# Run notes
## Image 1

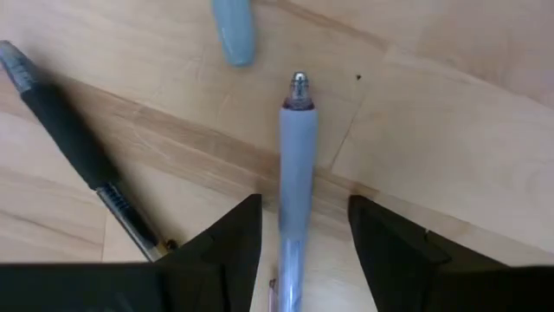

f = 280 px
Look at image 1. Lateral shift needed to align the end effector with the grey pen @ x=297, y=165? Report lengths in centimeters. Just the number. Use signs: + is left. 0.5
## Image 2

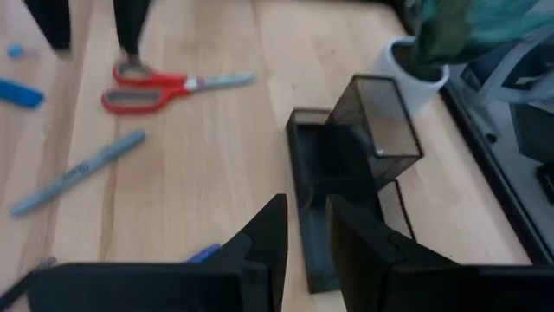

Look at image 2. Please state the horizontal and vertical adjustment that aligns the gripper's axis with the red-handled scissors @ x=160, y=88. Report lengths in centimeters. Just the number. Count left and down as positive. 15.7, -1.4
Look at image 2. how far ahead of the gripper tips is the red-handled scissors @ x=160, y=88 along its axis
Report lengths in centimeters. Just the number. 25.6
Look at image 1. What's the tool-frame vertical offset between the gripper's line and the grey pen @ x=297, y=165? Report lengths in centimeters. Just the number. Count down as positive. -2.4
